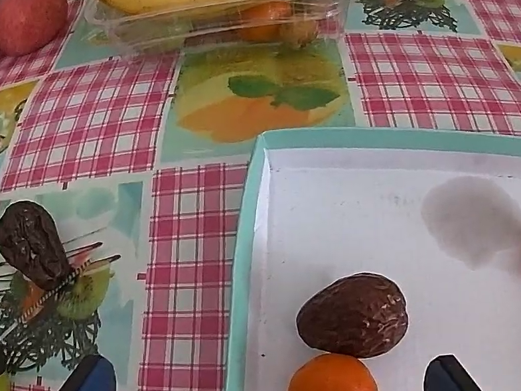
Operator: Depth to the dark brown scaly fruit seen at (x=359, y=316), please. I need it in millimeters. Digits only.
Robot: 151
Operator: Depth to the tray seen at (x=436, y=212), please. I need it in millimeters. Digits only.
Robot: 192
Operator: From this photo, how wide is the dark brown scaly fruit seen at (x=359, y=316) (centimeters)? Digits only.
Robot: 4.4
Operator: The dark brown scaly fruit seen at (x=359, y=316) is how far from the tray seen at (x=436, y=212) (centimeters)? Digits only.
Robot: 7.9
